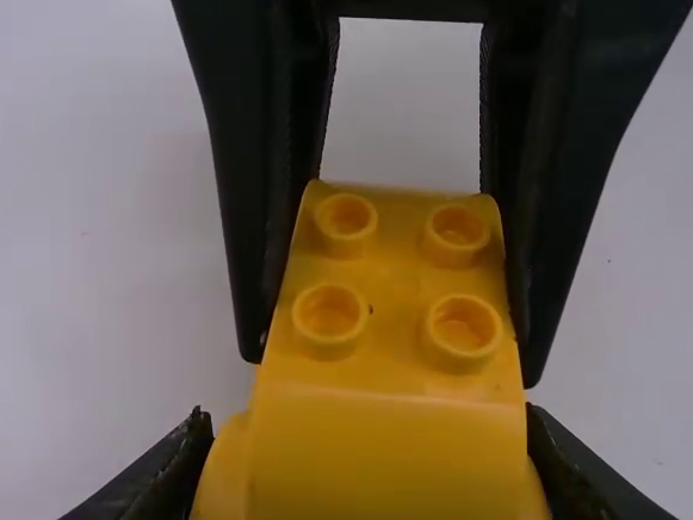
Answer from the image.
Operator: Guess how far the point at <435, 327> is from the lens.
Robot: It's roughly 2.5 in from the lens.
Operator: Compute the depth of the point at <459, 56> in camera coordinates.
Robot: It's roughly 8.7 in from the lens.
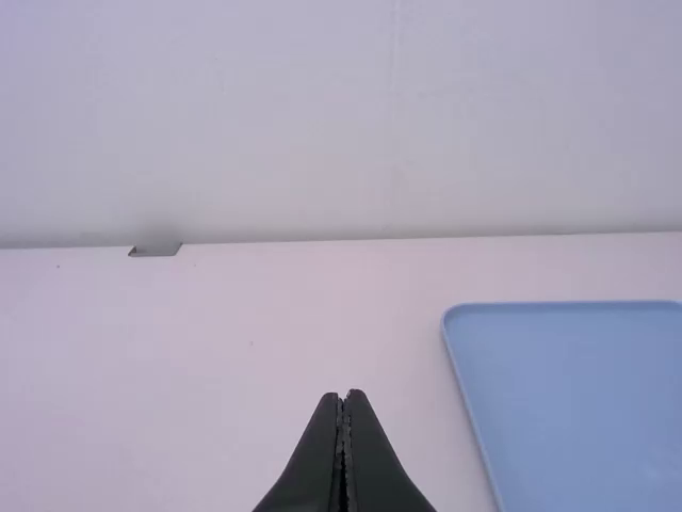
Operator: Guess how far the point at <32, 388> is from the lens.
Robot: It's roughly 14.0 in from the lens.
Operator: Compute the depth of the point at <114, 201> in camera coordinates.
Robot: It's roughly 22.5 in from the lens.
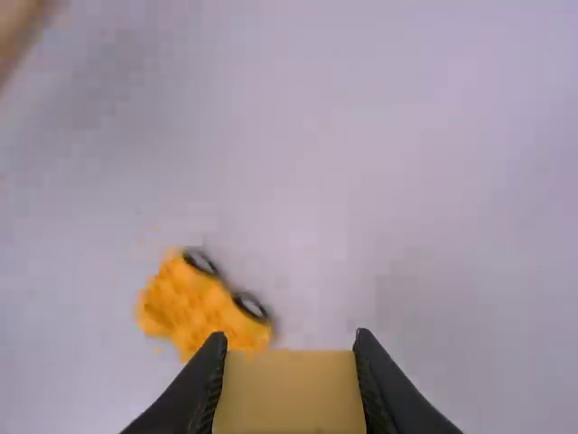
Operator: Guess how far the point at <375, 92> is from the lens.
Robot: It's roughly 9.6 in from the lens.
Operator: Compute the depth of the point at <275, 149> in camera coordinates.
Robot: It's roughly 10.2 in from the lens.
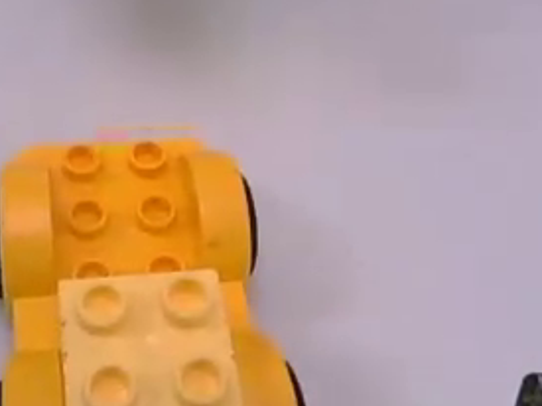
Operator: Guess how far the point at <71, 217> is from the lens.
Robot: It's roughly 6.7 in from the lens.
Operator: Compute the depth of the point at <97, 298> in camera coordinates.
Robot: It's roughly 5.7 in from the lens.
